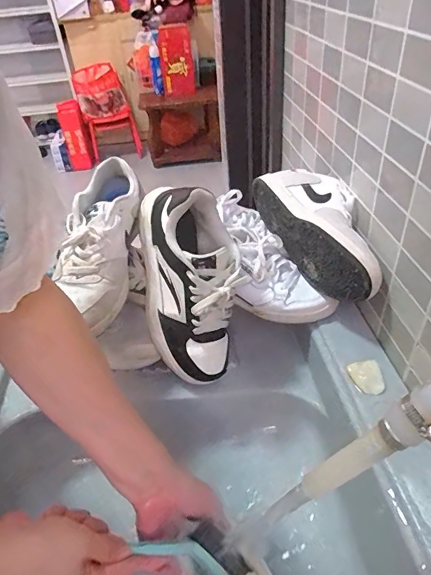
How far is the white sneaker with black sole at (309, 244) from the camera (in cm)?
60.2
